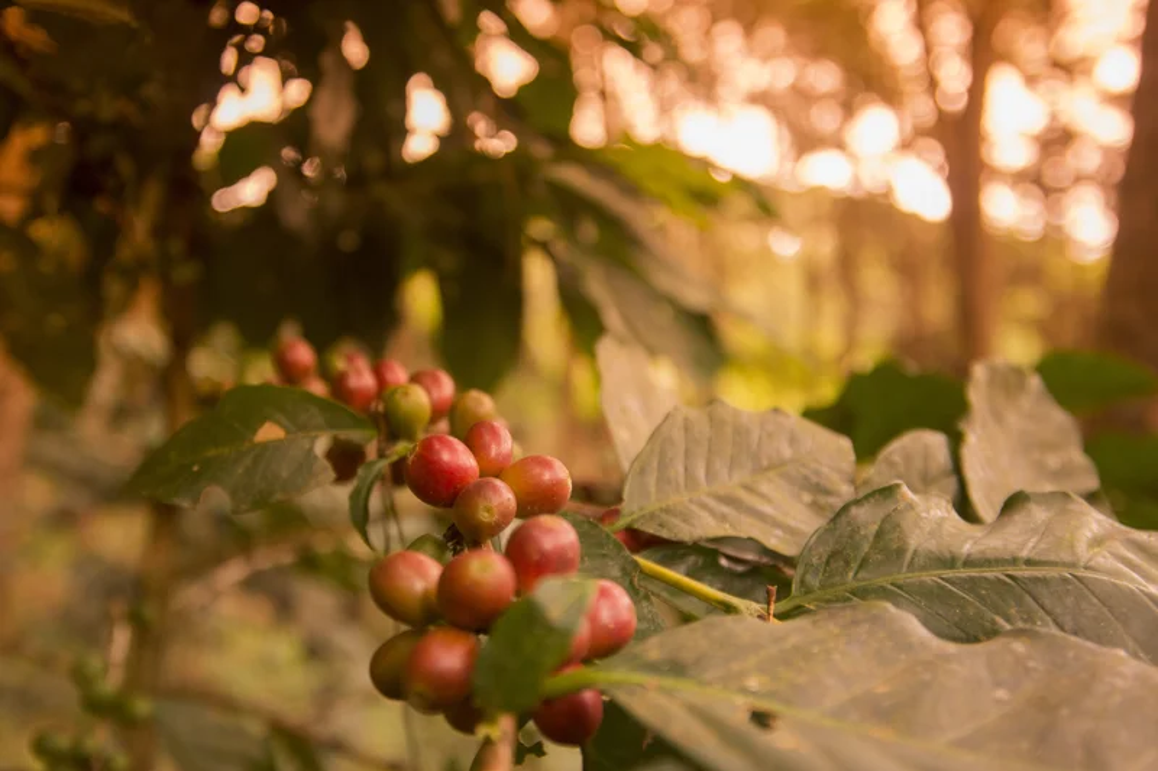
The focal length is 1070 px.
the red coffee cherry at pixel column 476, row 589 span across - 14 mm
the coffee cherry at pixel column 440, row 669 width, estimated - 15 mm
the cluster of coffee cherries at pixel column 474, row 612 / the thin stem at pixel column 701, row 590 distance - 56 mm
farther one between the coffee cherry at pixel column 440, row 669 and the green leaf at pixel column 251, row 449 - the green leaf
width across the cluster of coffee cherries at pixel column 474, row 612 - 43 mm
